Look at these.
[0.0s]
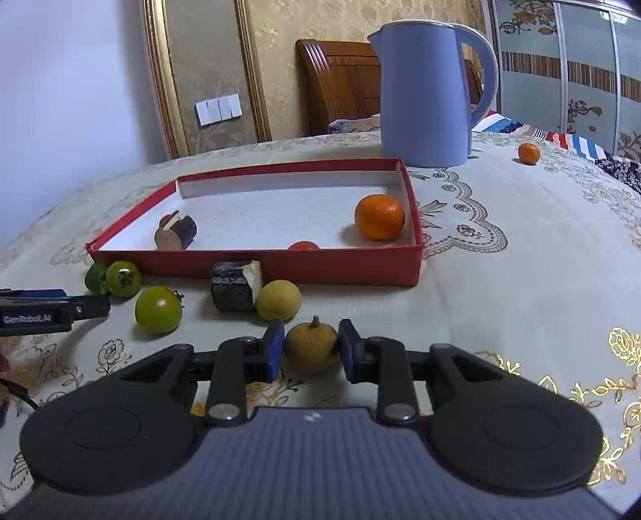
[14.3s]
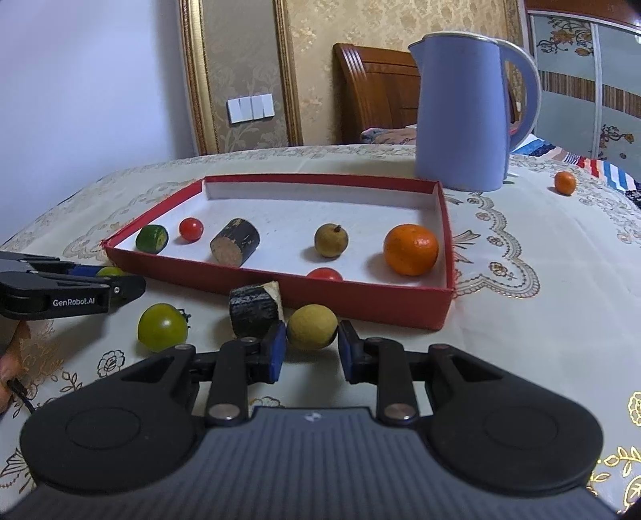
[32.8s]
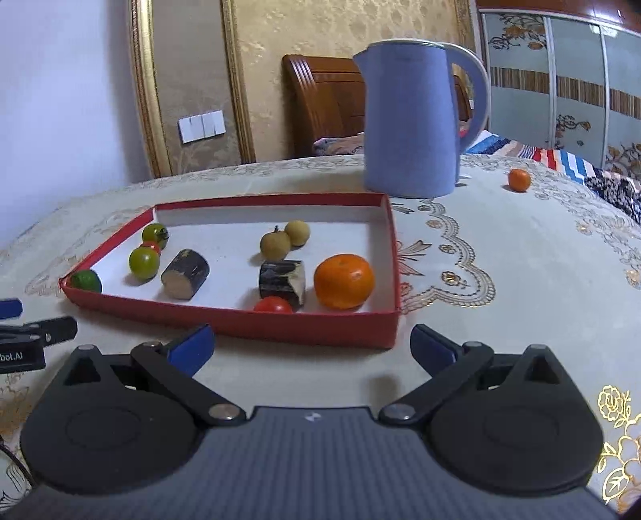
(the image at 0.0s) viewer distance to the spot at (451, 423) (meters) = 0.05
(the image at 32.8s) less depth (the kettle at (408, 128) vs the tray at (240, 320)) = tray
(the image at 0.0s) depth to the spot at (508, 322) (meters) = 0.16
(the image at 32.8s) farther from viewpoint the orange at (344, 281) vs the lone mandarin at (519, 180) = lone mandarin
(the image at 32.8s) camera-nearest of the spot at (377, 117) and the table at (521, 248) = table at (521, 248)
